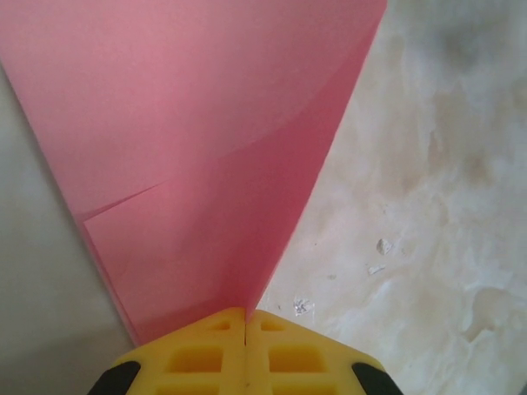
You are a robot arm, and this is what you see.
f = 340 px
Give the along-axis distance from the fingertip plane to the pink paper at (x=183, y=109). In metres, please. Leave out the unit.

0.025

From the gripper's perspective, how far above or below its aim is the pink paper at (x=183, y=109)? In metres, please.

up 0.054

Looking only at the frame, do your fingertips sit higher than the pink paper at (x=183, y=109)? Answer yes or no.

no

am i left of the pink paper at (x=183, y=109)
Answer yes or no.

no

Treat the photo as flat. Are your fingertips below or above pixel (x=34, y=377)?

above

